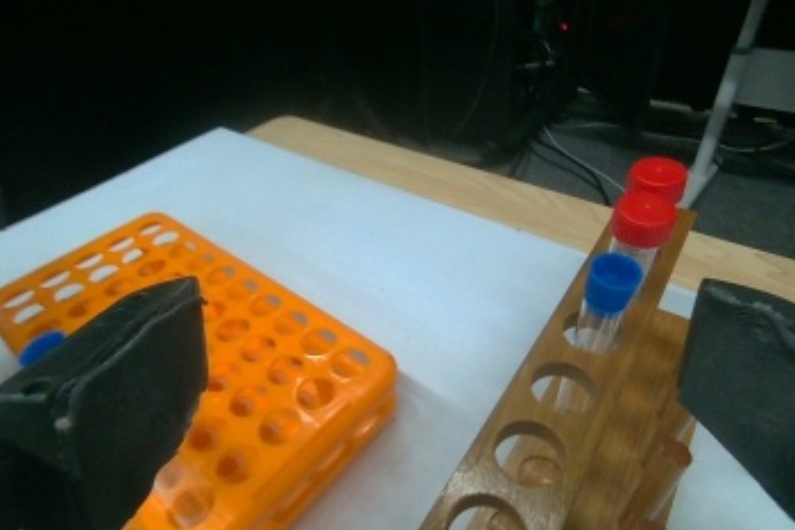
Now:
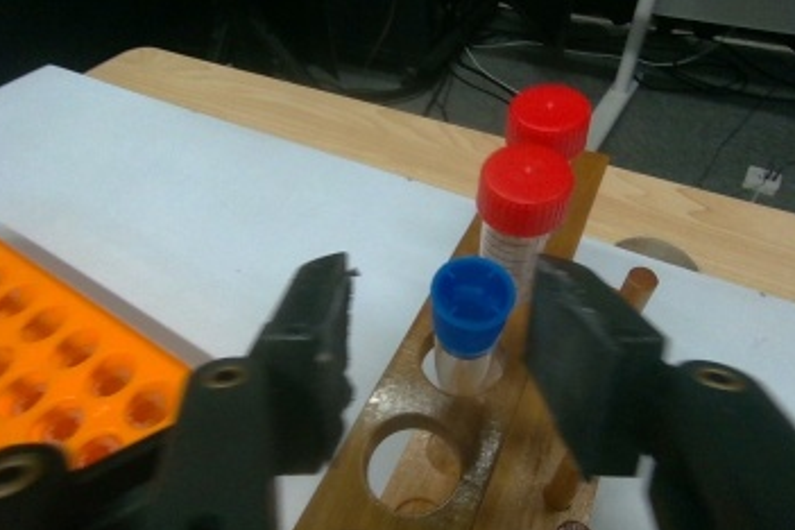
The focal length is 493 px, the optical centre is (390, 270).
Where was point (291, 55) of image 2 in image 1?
[383, 127]
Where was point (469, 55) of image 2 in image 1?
[548, 134]
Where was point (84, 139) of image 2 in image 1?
[253, 184]
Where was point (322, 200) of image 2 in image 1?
[447, 241]
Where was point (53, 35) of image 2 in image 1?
[194, 103]
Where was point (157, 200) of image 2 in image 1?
[314, 233]
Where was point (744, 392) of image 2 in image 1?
on the gripper
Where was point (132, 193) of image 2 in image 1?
[294, 227]
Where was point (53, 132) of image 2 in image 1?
[228, 178]
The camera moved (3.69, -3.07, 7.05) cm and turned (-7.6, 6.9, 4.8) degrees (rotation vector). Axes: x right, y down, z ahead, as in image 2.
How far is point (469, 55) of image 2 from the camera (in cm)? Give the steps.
Same point in image 1: (548, 134)
Lens distortion: small
With the camera's turn undone = (548, 134) rotated by (7.6, -6.9, -4.8) degrees = (476, 55)
Disparity in x = 476 - 469 = 7 px, too small to triangulate
Depth by eye ≈ 174.2 cm
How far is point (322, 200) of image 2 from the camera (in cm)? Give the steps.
Same point in image 1: (447, 241)
Lens distortion: small
With the camera's turn undone = (447, 241) rotated by (7.6, -6.9, -4.8) degrees = (382, 173)
Disparity in x = 382 - 322 = 60 px
Pixels from centre = 382 - 390 = -8 px
Depth = (focal length × move right - pixels from centre × move ahead) / disparity = (493 × 3.69 - (-8) × 7.05) / 60 = (1819.17 - (-56.4)) / 60 = 1875.57 / 60 = 31.3 cm
